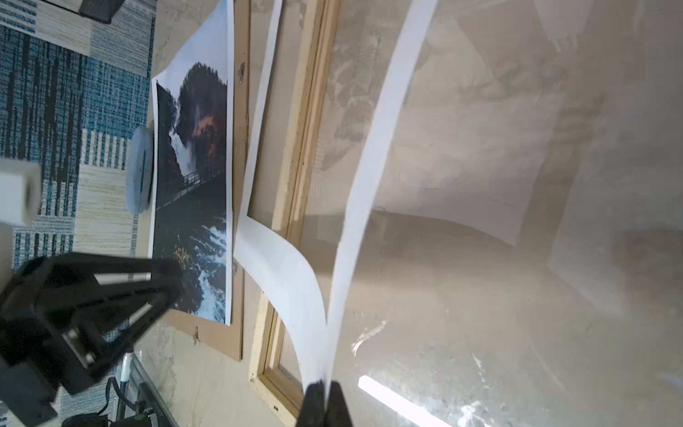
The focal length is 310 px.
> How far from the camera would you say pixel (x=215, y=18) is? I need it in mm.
~425 millimetres
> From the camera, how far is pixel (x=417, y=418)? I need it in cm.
~19.0 centimetres
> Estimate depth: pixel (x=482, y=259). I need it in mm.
~174 millimetres
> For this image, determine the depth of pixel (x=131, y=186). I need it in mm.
~568 millimetres
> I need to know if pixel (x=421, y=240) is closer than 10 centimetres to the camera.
nope
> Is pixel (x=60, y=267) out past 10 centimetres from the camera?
yep
